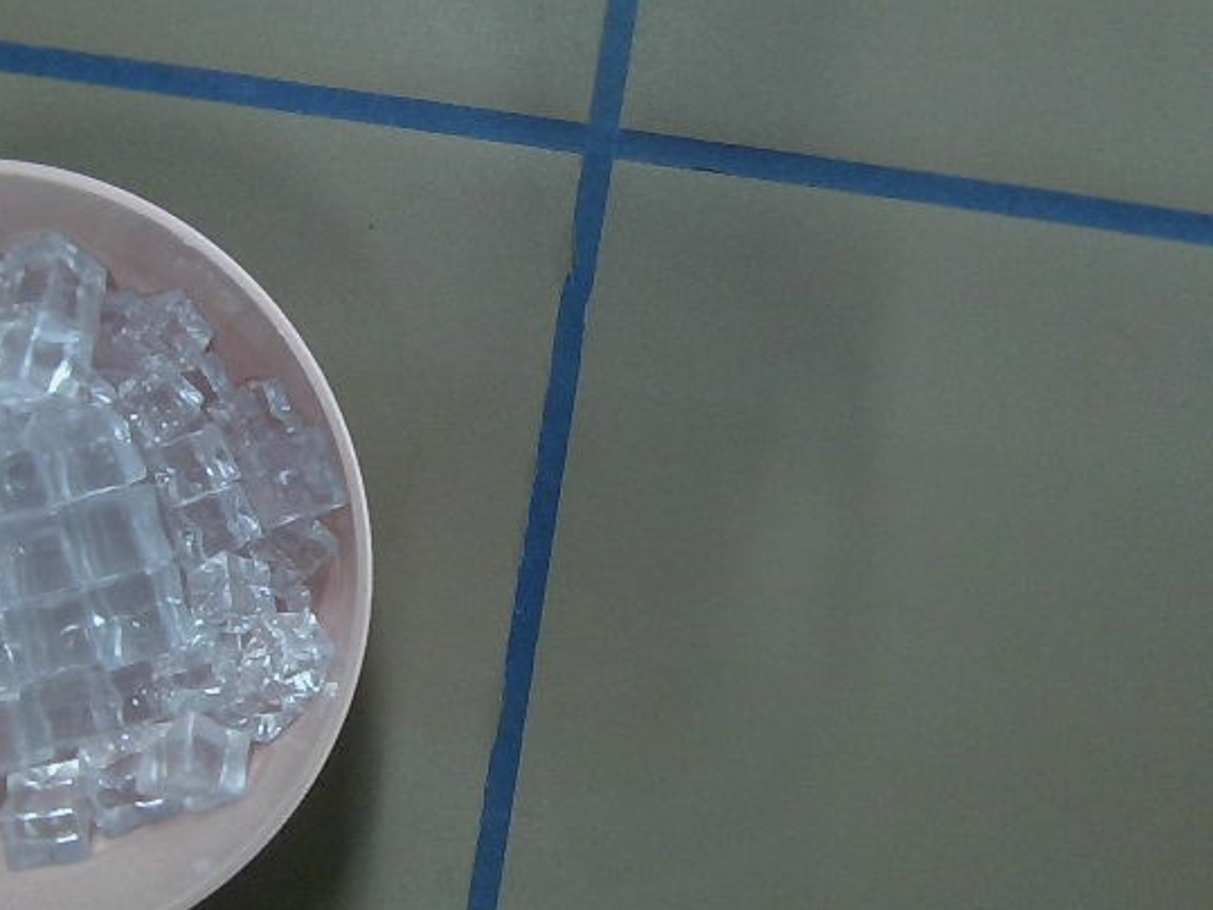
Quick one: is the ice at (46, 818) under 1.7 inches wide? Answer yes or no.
yes
